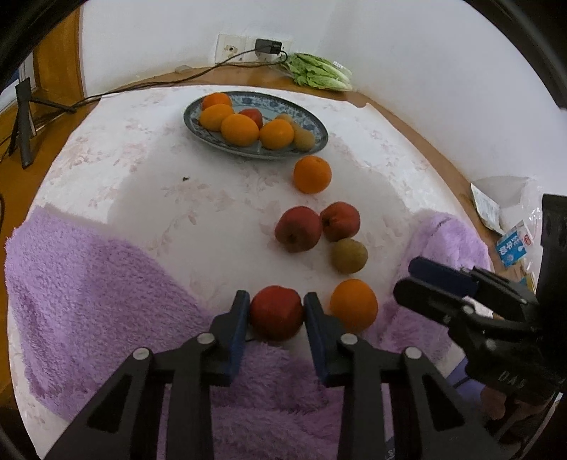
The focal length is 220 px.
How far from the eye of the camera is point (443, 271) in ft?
0.405

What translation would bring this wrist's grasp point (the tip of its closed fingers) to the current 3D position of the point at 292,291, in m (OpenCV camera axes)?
(0.010, -0.008, -0.017)

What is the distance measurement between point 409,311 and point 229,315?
0.120 m

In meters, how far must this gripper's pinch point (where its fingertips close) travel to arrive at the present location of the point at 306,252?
0.049

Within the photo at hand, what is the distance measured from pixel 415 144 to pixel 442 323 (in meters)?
0.519

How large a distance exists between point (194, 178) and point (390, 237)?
197mm

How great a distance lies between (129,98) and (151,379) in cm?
40.9

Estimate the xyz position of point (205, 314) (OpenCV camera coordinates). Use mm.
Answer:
(-39, 41, 113)

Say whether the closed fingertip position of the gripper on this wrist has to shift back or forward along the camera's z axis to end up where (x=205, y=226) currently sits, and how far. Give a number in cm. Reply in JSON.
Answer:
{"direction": "forward", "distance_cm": 2.3}

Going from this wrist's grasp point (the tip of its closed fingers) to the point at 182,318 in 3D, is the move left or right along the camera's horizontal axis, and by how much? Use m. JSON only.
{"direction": "left", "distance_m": 0.050}

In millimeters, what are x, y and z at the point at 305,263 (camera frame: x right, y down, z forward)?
(23, 16, 158)

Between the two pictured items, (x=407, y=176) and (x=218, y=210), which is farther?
(x=407, y=176)

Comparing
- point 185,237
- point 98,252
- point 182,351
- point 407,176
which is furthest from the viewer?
point 407,176

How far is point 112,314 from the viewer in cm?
9.0

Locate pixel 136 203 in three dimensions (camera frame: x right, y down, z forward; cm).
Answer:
(-11.1, -3.1, 14.9)

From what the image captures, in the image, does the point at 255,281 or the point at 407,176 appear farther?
the point at 407,176

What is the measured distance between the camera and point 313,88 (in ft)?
1.402

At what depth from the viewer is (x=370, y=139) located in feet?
1.032

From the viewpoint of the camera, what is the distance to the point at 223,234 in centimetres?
15.4

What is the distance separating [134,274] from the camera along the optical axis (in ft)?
0.356

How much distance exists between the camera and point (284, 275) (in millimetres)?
149

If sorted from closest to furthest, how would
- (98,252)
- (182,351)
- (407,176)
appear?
(182,351), (98,252), (407,176)

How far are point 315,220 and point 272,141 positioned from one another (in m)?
0.104

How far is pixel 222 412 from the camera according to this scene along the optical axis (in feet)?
0.235

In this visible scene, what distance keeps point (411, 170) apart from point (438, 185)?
0.074 m

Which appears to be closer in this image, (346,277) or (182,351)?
(182,351)

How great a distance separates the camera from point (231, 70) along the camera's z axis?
0.396m
